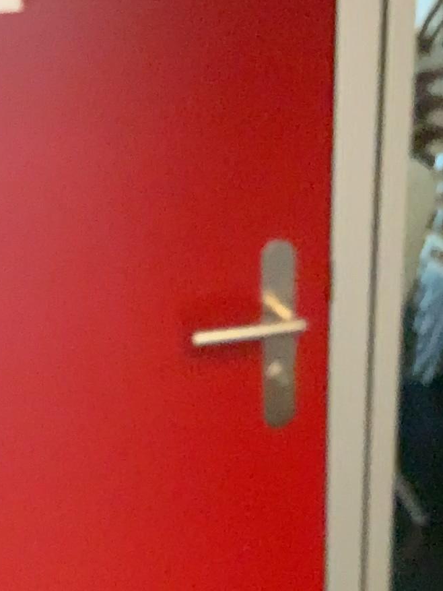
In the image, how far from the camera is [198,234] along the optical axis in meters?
1.20

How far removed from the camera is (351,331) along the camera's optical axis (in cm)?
130

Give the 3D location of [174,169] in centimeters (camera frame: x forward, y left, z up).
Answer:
(116, 5, 13)

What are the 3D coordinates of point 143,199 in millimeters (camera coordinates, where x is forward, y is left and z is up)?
(1160, 82, 101)

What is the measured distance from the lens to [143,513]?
1.29 m

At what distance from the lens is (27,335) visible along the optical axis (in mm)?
1163

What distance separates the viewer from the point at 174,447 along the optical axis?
1.27 m

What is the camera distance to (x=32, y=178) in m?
1.11

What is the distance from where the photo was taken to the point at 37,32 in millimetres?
1067

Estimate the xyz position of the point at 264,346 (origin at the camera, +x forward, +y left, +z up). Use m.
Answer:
(1.27, -0.05, -0.06)

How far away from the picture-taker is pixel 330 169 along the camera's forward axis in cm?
123

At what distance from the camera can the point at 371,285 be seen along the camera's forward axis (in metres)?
1.29
